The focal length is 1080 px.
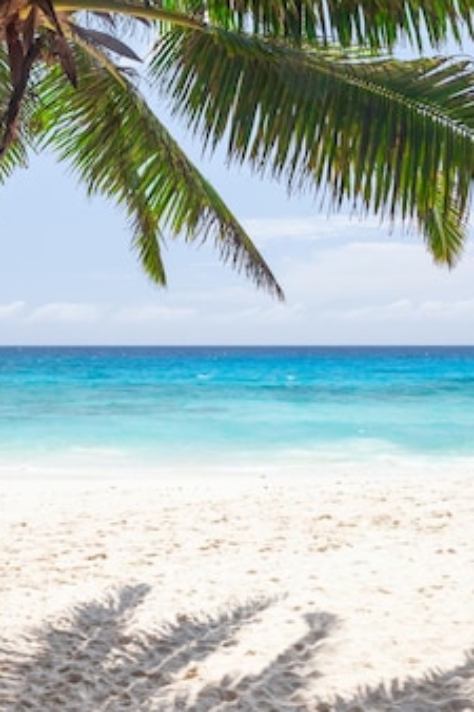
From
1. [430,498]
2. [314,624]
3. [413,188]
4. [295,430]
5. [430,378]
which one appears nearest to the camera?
[413,188]

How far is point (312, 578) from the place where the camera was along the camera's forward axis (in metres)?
7.74

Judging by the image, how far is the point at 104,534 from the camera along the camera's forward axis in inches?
387

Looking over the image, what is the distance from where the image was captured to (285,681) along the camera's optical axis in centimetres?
554

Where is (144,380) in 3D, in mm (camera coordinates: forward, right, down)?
(45526, -3925, 1017)

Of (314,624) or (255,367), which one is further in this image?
(255,367)

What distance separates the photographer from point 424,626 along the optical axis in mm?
6474

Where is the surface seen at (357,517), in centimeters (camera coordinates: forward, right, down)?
(1083, 119, 160)

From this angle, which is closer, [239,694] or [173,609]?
[239,694]

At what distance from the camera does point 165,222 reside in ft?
25.2

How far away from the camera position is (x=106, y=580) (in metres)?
7.77

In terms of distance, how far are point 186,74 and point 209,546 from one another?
4682 mm

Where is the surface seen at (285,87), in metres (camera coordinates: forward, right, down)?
(5.20, 0.23, -1.30)

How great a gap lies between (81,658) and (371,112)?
129 inches

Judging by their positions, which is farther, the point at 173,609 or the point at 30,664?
the point at 173,609

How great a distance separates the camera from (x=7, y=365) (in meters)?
55.2

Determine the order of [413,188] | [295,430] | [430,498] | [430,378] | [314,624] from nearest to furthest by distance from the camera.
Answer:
[413,188] → [314,624] → [430,498] → [295,430] → [430,378]

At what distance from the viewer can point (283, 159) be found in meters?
5.35

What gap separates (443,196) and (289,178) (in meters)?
0.78

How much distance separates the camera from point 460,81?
5.05m

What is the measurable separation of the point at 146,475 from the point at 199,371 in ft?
109

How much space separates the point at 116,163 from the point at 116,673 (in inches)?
133

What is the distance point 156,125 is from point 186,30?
1329mm
